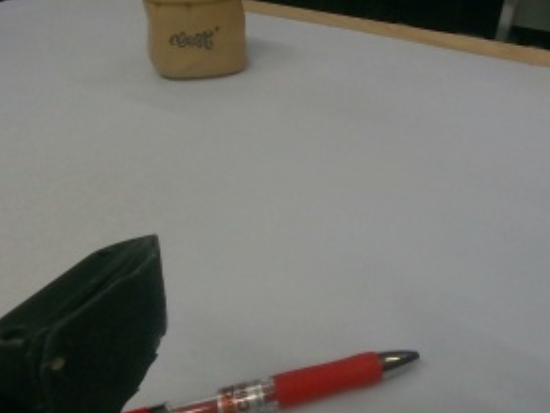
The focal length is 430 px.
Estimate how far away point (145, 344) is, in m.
0.077
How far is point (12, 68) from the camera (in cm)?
37.8
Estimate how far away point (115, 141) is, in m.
0.286
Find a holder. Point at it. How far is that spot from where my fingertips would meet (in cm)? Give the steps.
Where the fingertips would meet: pixel (363, 254), depth ≈ 11.2 cm
Holder: pixel (192, 32), depth ≈ 32.6 cm
Ahead = object depth − fingertip depth = 32.6 − 11.2 = 21.4 cm
Right of the fingertips ≈ -11.3 cm
Down from the fingertips ≈ -15.6 cm
Straight-line distance = √(ahead² + right² + down²) = √(21.4² + (-11.3)² + (-15.6)²) = 28.8 cm
